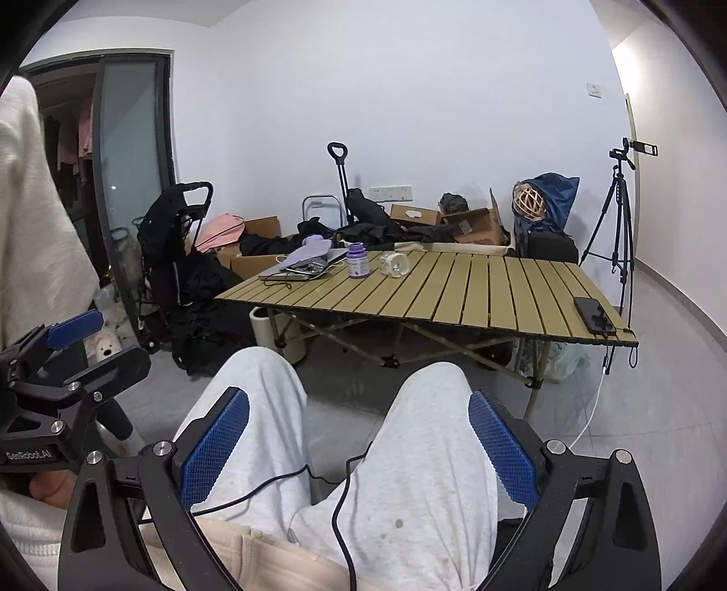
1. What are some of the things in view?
Folding table, tripod, cardboard boxes, phone, purple container, clear jar
2. How much distance separates the camera from the spot at pixel 146,406? Answer in cm. Just the number.
103.0
3. Report the depth value at the spot at pixel 186,382. Answer in cm. Just the number.
119.7
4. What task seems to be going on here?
Someone seated in front of a folding table seems to be getting ready to handle the items on it with grippers.
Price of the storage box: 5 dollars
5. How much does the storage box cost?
5 dollars
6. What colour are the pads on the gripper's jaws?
Blue
